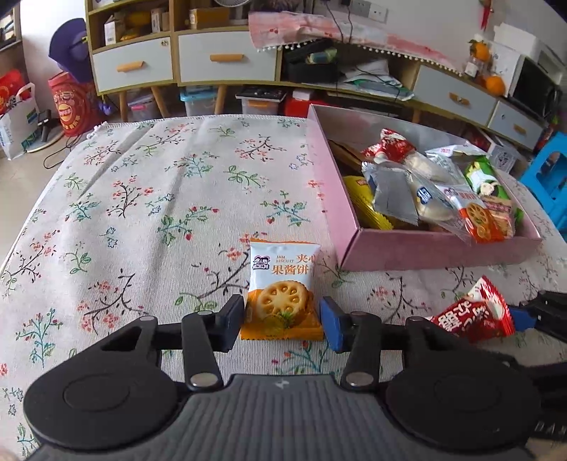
Report the depth value at the jam biscuit packet @ x=281, y=289.
~146mm
How far does the camera sit from the table @ x=141, y=220?
~202mm
What's the z-distance of point x=87, y=250 from the camera?
~177mm
What distance separates the pink box @ x=439, y=248 from the camera?
~174mm
Which has the larger depth value, point x=484, y=245 or point x=298, y=321?
Point x=484, y=245
